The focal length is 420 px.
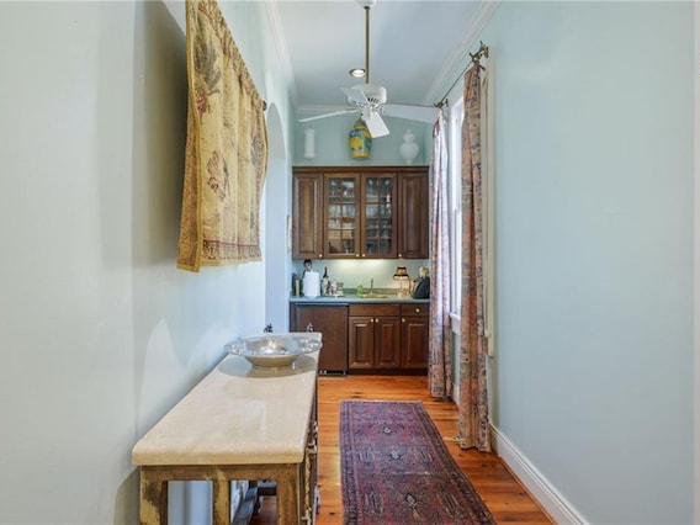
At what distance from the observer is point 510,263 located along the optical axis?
8.36 feet

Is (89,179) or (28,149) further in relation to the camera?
(89,179)

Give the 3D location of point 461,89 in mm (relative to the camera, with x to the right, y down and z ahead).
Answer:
(895, -1391, 3416)

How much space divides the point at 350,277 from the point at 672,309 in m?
3.97

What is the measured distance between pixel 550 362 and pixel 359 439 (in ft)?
4.76

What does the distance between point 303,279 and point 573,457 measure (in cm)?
337

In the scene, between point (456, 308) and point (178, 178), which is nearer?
point (178, 178)

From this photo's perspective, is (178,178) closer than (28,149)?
No

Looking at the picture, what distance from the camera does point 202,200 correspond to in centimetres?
113

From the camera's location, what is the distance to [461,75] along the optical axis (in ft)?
11.4

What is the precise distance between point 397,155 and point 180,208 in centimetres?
413

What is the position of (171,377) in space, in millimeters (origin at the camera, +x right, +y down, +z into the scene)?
(-533, 345, 1259)

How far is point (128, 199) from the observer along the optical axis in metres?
0.98

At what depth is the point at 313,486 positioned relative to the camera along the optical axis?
1.78 meters

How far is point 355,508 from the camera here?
2.16 metres

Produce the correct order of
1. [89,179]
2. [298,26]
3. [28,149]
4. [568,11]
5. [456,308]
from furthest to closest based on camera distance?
[456,308]
[298,26]
[568,11]
[89,179]
[28,149]

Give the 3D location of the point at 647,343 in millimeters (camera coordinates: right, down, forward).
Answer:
(1023, 278, 1472)

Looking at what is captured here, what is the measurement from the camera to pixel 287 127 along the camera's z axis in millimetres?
4354

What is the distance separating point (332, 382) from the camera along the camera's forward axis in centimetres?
431

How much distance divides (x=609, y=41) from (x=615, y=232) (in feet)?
2.44

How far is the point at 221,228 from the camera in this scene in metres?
1.25

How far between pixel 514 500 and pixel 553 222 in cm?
146

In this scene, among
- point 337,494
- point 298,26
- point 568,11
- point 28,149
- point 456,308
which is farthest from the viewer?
point 456,308
